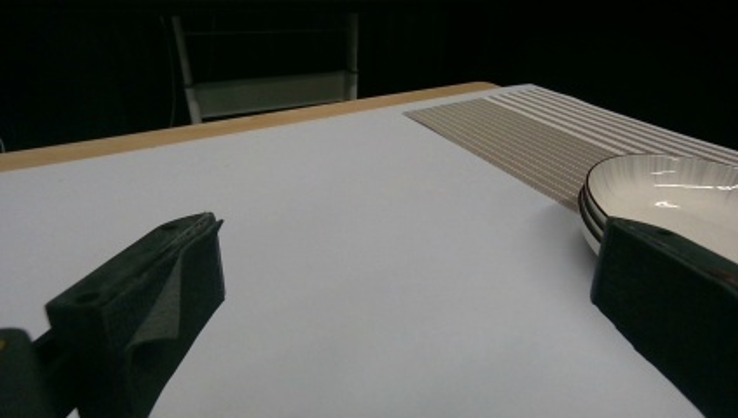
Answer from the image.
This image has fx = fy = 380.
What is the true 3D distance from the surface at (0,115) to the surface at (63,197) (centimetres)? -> 146.0
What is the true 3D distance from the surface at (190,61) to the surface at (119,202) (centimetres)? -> 140.5
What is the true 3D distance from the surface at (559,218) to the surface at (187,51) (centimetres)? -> 156.9
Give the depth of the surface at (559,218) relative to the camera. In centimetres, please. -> 31.8
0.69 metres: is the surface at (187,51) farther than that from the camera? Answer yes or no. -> Yes.
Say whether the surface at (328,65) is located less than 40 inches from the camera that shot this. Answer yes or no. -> No.
